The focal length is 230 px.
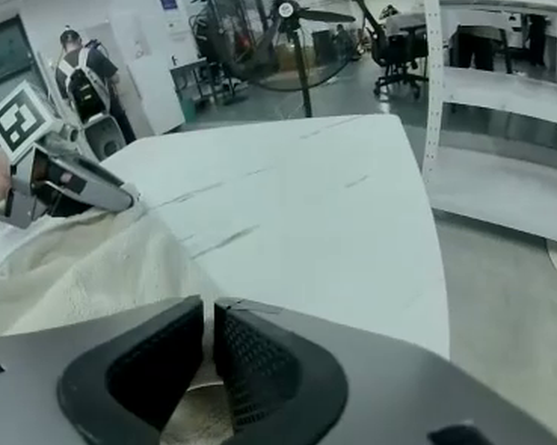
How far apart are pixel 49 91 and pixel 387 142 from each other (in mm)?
3369

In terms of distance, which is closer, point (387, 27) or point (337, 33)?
point (337, 33)

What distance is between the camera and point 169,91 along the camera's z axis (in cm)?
239.8

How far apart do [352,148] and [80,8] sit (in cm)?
357.9

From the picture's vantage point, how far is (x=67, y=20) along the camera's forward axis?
1263 millimetres

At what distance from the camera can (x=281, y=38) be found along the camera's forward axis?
0.95 metres

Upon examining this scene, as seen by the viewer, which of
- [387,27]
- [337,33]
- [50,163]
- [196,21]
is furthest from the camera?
[196,21]

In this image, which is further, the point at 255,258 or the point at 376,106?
the point at 376,106

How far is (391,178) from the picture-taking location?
24.3cm

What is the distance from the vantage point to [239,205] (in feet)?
0.80

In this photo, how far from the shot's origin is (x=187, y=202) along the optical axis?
0.862 ft

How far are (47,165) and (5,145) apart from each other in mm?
51

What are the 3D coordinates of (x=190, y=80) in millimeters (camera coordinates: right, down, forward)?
(-1263, -2211, 2924)

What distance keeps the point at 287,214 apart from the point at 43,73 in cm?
340.0

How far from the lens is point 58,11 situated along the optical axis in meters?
1.13

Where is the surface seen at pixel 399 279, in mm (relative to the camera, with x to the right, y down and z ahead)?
(82, 39, 156)

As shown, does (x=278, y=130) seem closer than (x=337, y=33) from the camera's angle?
Yes

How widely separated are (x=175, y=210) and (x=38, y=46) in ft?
10.80

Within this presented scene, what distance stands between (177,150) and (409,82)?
2.45 metres

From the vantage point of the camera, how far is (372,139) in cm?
32.1

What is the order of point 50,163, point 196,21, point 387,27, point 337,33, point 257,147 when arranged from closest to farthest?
point 50,163 < point 257,147 < point 337,33 < point 387,27 < point 196,21

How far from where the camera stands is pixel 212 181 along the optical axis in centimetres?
29.6

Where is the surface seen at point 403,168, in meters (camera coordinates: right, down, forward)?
(0.144, -0.057, 0.254)
